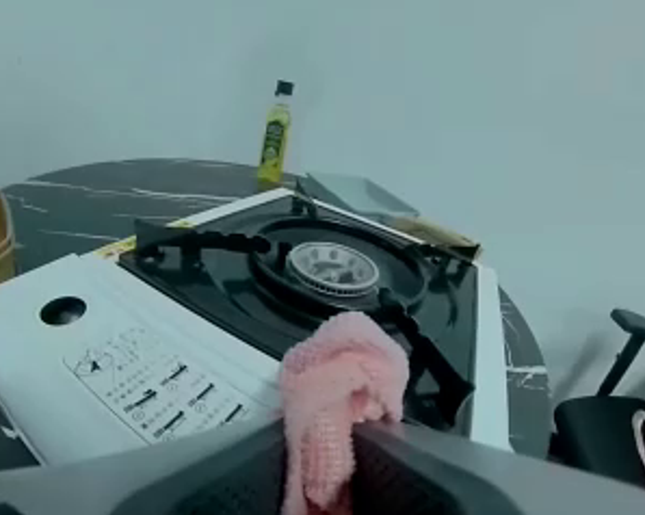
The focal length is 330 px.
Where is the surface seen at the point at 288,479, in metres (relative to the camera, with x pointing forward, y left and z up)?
(0.092, 0.011, -0.070)

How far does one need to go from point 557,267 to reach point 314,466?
98.6 centimetres

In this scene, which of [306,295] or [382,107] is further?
[382,107]

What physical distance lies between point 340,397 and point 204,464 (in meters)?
0.043

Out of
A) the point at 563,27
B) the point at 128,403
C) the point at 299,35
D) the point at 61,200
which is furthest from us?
the point at 299,35

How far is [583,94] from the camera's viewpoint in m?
0.638

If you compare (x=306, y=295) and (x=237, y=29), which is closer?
(x=306, y=295)

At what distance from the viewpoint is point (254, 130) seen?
3.381 ft

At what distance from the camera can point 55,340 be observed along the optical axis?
0.122 metres

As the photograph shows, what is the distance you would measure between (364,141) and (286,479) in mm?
923

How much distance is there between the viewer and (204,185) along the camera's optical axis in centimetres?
58.3

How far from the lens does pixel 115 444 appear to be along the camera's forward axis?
9.2cm

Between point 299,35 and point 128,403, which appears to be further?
point 299,35

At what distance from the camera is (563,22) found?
1.944 feet

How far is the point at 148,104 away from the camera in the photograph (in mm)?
850

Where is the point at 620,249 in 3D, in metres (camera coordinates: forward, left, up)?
(0.722, -0.829, 0.022)

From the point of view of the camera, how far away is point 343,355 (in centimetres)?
10.0

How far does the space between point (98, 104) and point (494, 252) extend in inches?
45.33

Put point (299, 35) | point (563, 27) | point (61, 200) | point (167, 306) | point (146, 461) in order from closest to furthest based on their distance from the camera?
1. point (146, 461)
2. point (167, 306)
3. point (61, 200)
4. point (563, 27)
5. point (299, 35)

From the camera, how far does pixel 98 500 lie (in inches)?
1.93

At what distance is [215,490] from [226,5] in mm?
1223

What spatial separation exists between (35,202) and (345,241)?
45.0 cm

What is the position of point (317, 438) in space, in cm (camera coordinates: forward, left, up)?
(9.3, 0.2, -5.5)
